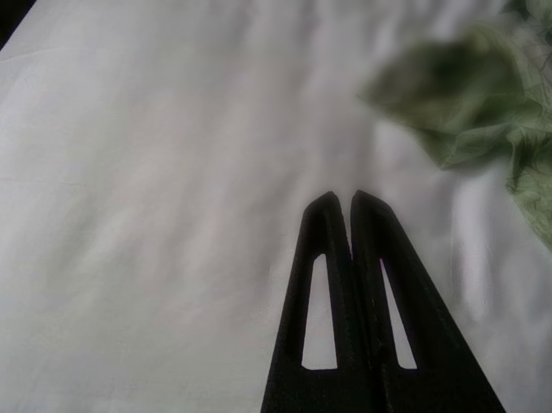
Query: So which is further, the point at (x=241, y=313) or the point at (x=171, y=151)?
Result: point at (x=171, y=151)
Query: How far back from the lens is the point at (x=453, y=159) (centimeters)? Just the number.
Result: 42.0
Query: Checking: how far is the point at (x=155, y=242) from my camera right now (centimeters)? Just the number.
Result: 37.0
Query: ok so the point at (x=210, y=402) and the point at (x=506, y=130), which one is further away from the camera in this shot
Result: point at (x=506, y=130)
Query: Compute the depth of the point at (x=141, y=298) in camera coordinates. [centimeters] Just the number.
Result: 34.7
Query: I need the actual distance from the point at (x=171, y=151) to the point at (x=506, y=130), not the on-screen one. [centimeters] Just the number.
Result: 26.3
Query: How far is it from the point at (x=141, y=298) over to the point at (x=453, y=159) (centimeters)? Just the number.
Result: 26.3
